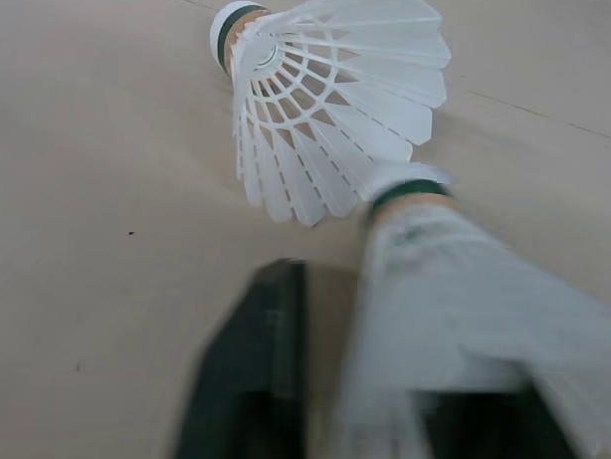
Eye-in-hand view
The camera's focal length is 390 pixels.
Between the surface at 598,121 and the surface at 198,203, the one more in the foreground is the surface at 198,203.
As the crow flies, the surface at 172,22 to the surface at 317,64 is 0.063 m.
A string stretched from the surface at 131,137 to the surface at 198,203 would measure 0.032 m.
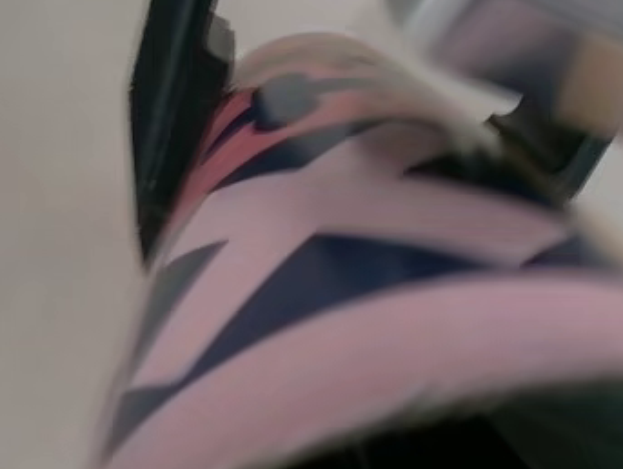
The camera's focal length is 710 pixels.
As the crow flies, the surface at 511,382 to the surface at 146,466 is 0.034 m.
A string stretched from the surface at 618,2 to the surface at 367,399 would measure 0.036 m.
